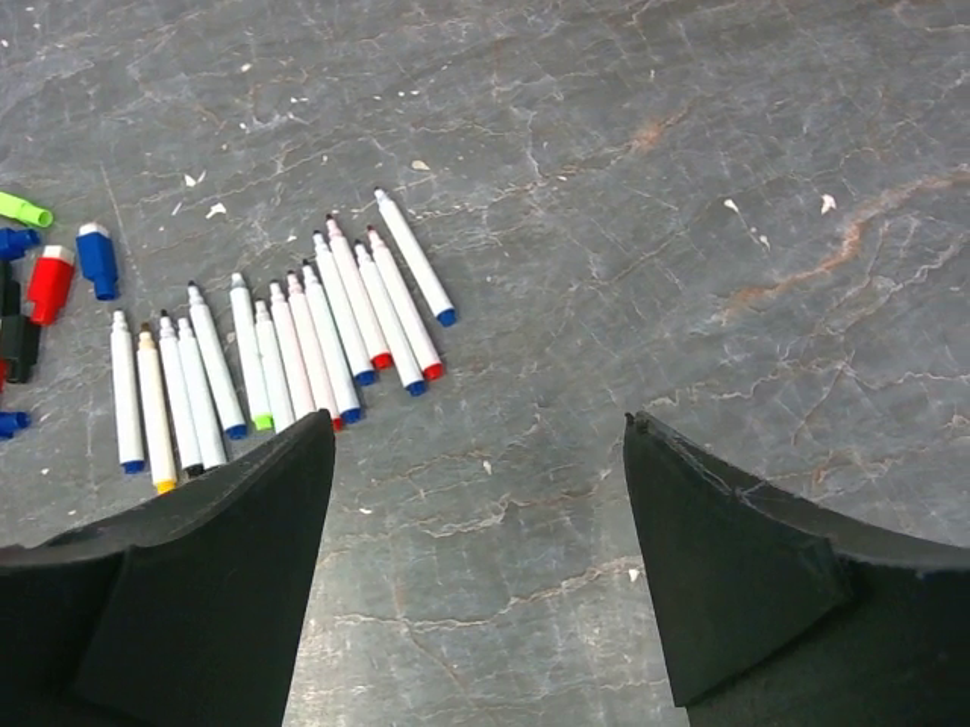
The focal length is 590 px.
Please estimate how far the white barrel seen at <432, 291> lies ahead of the gripper tips along its pointing axis. (Unit: millimeters)
Answer:
127
From the jaws, how far left or right is the white barrel seen at <432, 291>? (Unit: millimeters) Positive means right.
Answer:
-23
How far do I need to slide sideways to line up with the blue cap seen at <96, 250>? (Unit: millimeters) Use signs: + is right.
Answer:
-196
